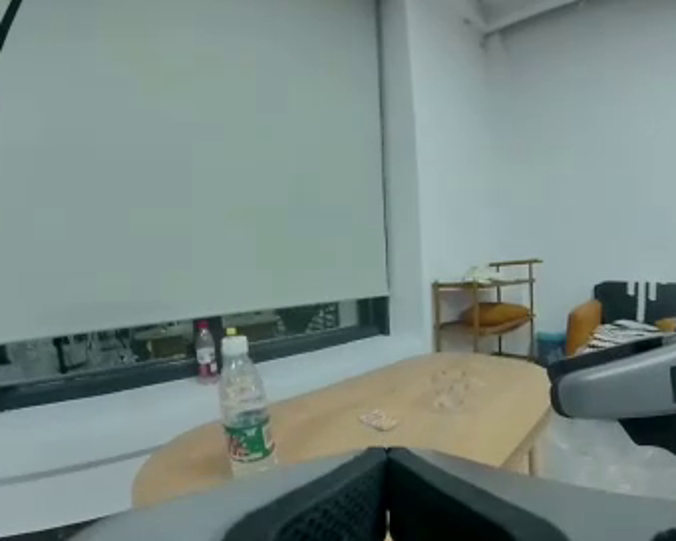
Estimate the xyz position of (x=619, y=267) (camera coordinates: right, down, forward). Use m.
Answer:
(1.832, -0.070, 1.470)

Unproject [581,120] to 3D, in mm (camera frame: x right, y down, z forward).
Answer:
(1671, -1135, 1625)

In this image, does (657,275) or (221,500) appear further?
(657,275)

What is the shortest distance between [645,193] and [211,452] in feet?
8.20

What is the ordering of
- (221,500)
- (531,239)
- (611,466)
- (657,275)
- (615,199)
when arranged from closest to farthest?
(221,500) < (611,466) < (657,275) < (615,199) < (531,239)

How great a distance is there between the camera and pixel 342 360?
1.27m

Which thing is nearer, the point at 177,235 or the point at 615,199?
the point at 177,235

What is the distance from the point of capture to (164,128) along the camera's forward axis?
1.02 metres

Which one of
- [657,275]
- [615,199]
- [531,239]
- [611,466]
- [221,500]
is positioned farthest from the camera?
[531,239]

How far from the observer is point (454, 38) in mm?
1815

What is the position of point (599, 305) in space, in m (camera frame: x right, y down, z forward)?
(1.602, 0.181, 1.426)

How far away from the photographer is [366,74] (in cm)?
161.3

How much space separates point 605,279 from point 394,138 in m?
1.67

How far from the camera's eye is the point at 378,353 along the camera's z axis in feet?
4.46

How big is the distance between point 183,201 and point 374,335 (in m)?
1.19

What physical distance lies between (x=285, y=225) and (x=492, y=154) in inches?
65.97

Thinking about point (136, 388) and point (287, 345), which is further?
point (287, 345)

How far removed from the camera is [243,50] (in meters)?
1.19

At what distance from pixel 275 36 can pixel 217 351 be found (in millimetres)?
1427

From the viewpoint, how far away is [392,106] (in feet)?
5.31

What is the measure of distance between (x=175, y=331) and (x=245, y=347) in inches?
40.69

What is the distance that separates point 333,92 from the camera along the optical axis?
4.825 feet

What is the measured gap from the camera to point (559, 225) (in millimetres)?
1794
